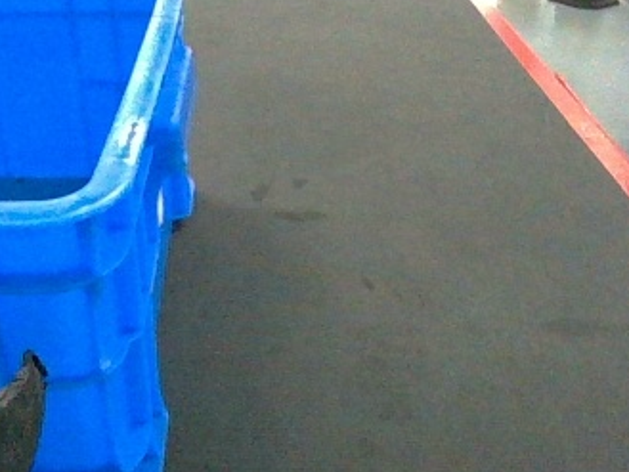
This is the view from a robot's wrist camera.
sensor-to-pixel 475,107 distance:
783 mm
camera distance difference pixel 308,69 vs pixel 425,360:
417 mm
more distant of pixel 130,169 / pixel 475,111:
Pixel 475,111
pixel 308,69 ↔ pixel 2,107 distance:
396 mm
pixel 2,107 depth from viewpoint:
541 mm
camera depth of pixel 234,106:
760 mm
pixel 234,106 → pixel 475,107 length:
243 mm
